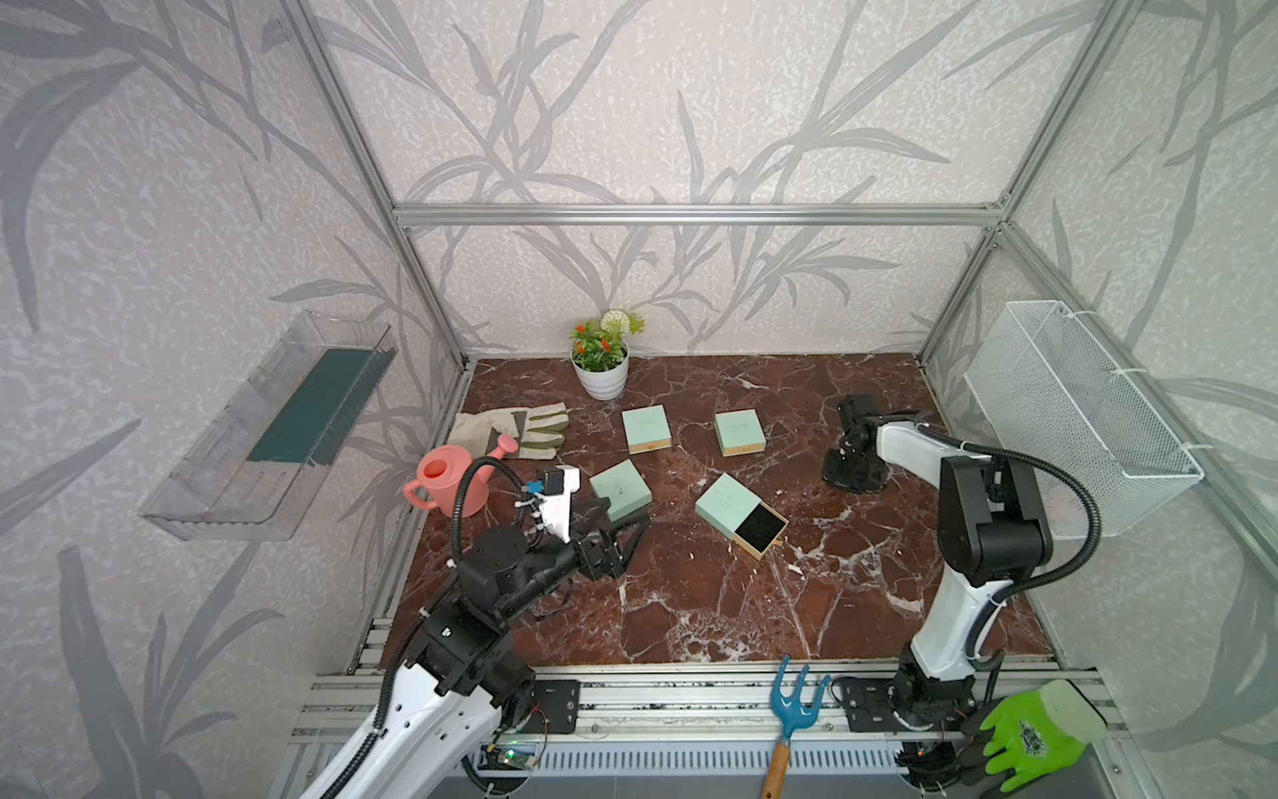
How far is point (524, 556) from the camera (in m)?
0.519
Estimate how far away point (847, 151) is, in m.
0.900
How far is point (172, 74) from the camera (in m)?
0.558
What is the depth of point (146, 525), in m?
0.531
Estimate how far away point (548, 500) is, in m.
0.601
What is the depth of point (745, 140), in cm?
88.0
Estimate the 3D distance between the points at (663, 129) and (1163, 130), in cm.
72.6
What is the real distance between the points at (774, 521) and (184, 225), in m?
0.949
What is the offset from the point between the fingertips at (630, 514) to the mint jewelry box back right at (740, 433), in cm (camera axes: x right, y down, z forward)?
20.5, -8.9, 36.8
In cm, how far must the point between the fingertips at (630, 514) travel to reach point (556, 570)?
13.1
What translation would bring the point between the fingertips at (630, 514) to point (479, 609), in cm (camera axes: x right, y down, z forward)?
-16.0, 7.7, -13.1
